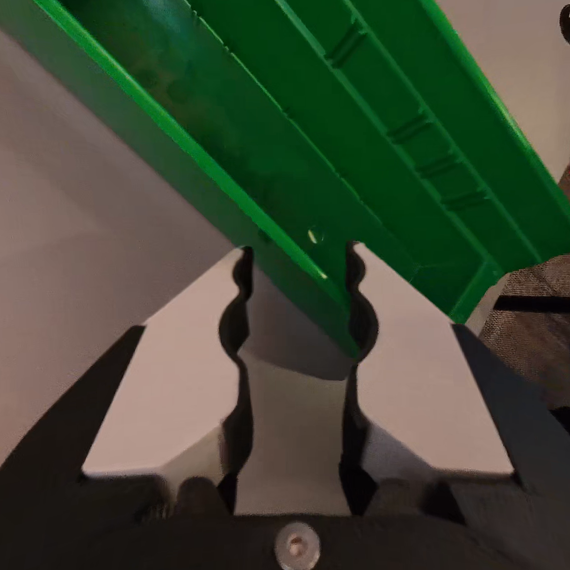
For the point at (76, 366) versus the point at (563, 36), the deeper object is the point at (563, 36).
The depth of the point at (446, 267) is 228 millimeters.
The point at (536, 558) is at a depth of 50 millimeters.
